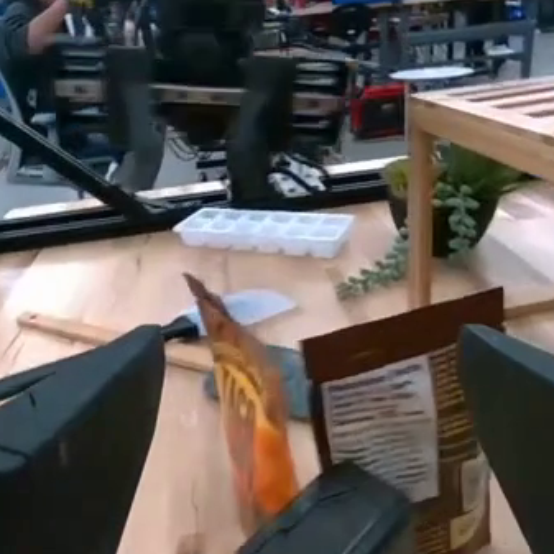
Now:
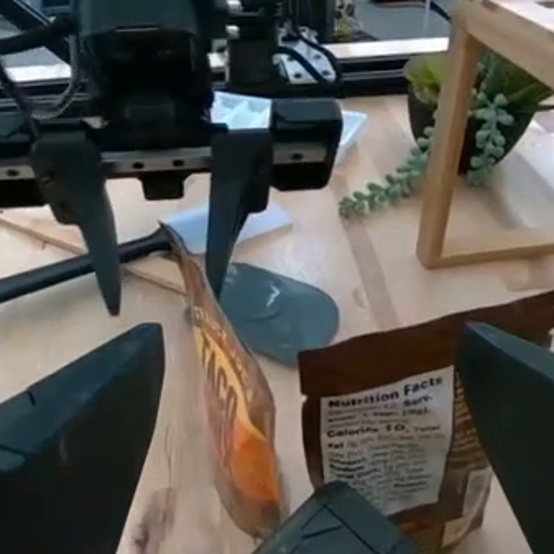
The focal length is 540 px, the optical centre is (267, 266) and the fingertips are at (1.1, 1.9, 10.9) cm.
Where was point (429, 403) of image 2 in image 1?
[413, 387]
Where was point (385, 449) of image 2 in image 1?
[383, 437]
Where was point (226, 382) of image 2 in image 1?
[245, 398]
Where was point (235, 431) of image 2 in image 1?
[256, 439]
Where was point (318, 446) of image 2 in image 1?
[325, 438]
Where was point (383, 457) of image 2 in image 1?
[383, 446]
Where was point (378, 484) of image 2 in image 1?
[383, 474]
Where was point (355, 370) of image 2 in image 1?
[349, 356]
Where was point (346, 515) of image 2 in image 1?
[354, 482]
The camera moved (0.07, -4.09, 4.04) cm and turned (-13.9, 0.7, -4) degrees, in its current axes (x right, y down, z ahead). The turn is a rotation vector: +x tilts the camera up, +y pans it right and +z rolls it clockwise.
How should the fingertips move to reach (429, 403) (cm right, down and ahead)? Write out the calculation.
In image 1: (413, 387)
Lens distortion: small
Without the rotation = (413, 387) rotated by (13.9, -0.7, 4) degrees = (398, 263)
Disparity in y = 263 - 403 = -140 px
Pixels from centre = 263 - 266 = -3 px
Depth = (focal length × move down - pixels from centre × move ahead) / disparity = (540 × (-4.09) - (-3) × 4.04) / (-140) = (-2208.6 - (-12.12)) / (-140) = -2196.48 / (-140) = 15.7 cm
Right of the camera = (x - centre x) × depth / focal length = (429 - 267) × 15.7 / 540 = 4.7 cm
Down from the camera = (y - centre y) × depth / focal length = (403 - 266) × 15.7 / 540 = 4.0 cm
Offset = (right, down, depth) - fingertips = (4.7, 4.0, 15.7) - (1.1, 1.9, 10.9) = (3.6, 2.1, 4.8) cm
Between the fingers? no
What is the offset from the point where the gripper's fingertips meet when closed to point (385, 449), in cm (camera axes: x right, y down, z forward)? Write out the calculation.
In image 1: (383, 437)
Lens distortion: small
Without the rotation = (383, 437) rotated by (13.9, -0.7, 4) degrees = (364, 307)
Disparity in y = 307 - 449 = -142 px
Pixels from centre = 307 - 266 = 41 px
Depth = (focal length × move down - pixels from centre × move ahead) / disparity = (540 × (-4.09) - 41 × 4.04) / (-142) = (-2208.6 - 165.64) / (-142) = -2374.24 / (-142) = 16.7 cm
Right of the camera = (x - centre x) × depth / focal length = (385 - 267) × 16.7 / 540 = 3.6 cm
Down from the camera = (y - centre y) × depth / focal length = (449 - 266) × 16.7 / 540 = 5.7 cm
Offset = (right, down, depth) - fingertips = (3.6, 5.7, 16.7) - (1.1, 1.9, 10.9) = (2.5, 3.8, 5.8) cm
Between the fingers? no
